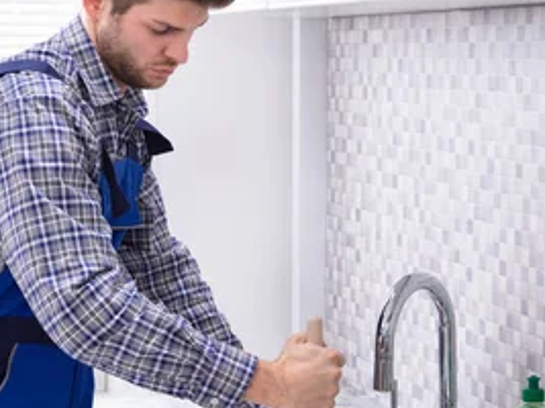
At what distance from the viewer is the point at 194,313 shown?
99.5 inches

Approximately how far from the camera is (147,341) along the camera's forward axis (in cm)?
195

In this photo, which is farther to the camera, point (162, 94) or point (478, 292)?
point (162, 94)

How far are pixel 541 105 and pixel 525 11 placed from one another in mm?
138

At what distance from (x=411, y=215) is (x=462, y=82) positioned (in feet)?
1.02

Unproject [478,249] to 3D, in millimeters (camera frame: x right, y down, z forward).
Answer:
(306, 68, 2432)

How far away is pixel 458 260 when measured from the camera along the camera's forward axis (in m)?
2.51

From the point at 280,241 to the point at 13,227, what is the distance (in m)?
1.30

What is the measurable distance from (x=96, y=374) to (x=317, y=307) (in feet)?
1.53

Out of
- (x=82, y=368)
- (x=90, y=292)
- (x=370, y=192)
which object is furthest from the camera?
(x=370, y=192)

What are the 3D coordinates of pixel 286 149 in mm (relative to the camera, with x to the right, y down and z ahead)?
(28, -106, 3225)

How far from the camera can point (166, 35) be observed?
2180 mm

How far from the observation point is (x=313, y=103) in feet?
10.4

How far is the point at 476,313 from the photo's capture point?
2.44m

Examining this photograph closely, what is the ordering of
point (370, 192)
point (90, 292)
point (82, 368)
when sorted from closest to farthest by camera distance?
1. point (90, 292)
2. point (82, 368)
3. point (370, 192)

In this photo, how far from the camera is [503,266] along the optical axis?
7.71ft

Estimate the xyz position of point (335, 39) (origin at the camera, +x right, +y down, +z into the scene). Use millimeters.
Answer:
(120, -310, 3109)

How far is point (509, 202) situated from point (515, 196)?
0.08ft

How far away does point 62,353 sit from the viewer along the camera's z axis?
222 cm

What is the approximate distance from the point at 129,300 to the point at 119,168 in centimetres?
40

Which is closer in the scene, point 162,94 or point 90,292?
point 90,292

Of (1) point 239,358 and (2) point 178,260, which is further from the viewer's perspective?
(2) point 178,260

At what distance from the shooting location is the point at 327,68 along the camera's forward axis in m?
3.16
